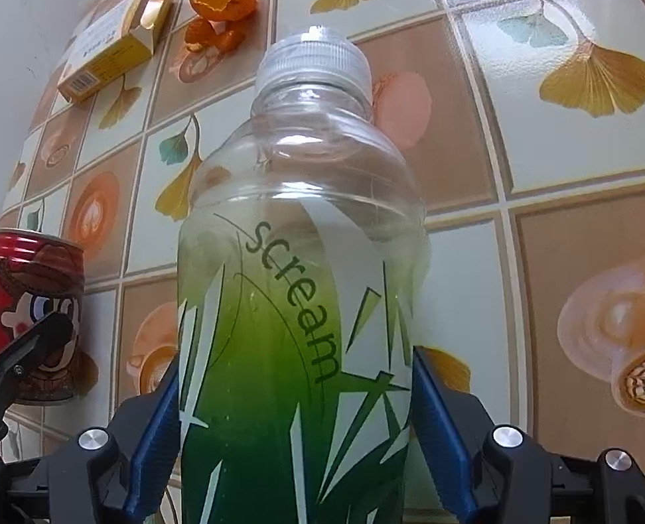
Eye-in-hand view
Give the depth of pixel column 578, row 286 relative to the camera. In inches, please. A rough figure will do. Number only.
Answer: 4
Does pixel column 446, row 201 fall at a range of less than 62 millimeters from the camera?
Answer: no
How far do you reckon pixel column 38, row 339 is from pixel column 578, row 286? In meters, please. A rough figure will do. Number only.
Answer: 0.24
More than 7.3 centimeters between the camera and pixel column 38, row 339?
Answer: yes
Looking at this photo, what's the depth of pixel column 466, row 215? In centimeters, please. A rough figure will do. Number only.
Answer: 13
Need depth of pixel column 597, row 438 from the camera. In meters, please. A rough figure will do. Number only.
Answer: 0.09
